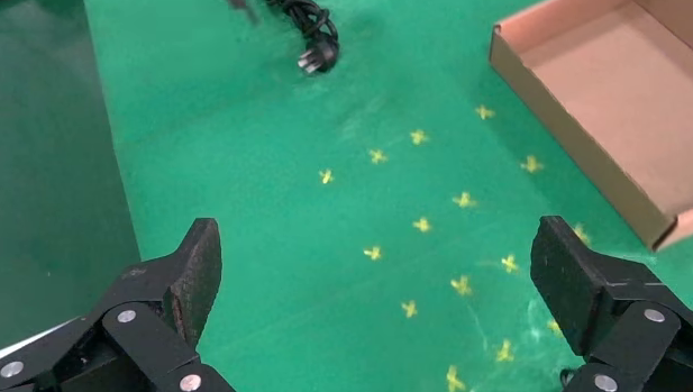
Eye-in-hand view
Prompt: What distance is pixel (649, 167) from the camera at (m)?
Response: approximately 0.413 m

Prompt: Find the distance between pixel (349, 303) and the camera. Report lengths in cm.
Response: approximately 38.2 cm

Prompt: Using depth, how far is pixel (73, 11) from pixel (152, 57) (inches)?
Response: approximately 56.3 in

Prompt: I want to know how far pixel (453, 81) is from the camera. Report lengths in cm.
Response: approximately 48.9 cm

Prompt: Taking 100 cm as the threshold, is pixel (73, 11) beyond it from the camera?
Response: yep

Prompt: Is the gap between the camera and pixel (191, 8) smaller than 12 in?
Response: nope

